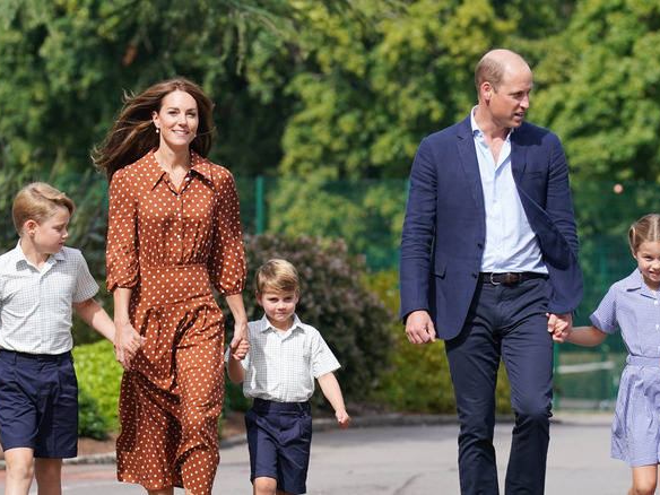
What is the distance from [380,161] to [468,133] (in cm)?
4346

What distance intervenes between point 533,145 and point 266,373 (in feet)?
5.15

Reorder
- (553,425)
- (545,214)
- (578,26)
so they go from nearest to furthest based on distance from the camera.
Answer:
(545,214), (553,425), (578,26)

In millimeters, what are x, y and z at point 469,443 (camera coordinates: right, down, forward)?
(584, 821, 11686)

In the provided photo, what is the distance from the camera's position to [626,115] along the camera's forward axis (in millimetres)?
50274

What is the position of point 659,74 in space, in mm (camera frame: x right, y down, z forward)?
(5843, -3077, 49517)

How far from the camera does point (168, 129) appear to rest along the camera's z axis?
11999 mm

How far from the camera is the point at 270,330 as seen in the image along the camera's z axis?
1254cm

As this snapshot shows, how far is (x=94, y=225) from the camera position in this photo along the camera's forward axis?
2583 cm

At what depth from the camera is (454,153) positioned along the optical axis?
471 inches

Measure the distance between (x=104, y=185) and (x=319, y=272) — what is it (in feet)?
18.3

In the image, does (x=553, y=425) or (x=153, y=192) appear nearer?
(x=153, y=192)

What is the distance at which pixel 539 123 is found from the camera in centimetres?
5131

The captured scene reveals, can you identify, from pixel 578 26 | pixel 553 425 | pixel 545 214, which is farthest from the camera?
pixel 578 26

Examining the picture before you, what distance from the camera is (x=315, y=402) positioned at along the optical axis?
25083mm

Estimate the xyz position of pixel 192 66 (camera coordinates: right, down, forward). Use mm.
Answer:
(-2669, -3526, 54285)

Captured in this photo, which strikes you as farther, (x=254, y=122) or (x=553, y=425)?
(x=254, y=122)

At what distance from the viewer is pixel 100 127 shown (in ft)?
185

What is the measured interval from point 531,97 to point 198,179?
4135 centimetres

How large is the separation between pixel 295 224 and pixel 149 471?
2285cm

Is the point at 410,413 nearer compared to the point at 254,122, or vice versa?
the point at 410,413

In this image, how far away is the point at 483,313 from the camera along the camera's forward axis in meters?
11.8

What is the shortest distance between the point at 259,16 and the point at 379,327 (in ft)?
13.0
